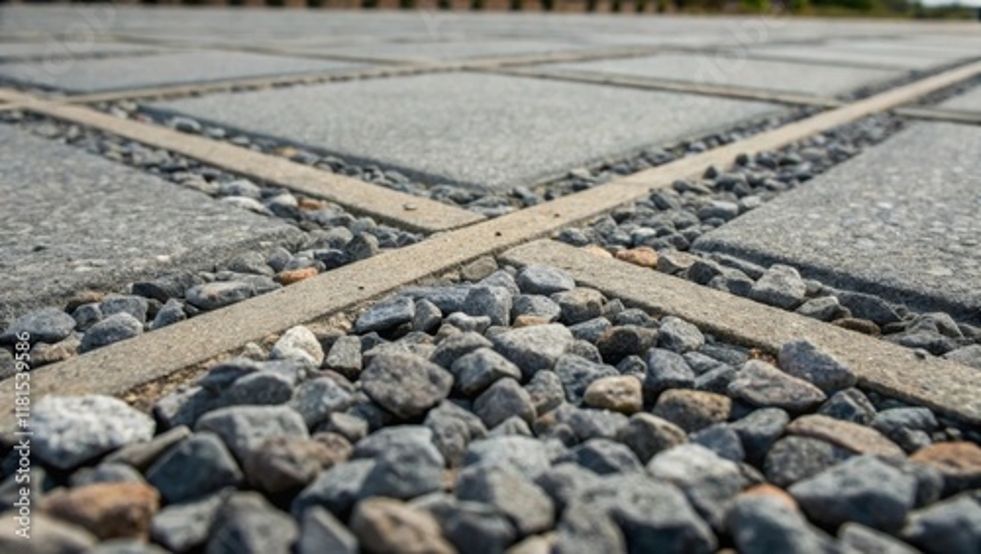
distance camera to the small rock at (858, 496)	0.366 m
the point at (26, 303) depth (from camera)	0.461 m
depth reading for the brown pebble at (106, 507)	0.355 m
estimated 3D distance, the small rock at (858, 496) to the brown pebble at (106, 507)	0.241 m
the point at (346, 305) z distance from camera	0.463 m
range to the point at (966, 380)	0.423 m
Distance (the point at (216, 336), the point at (966, 380))	0.287 m
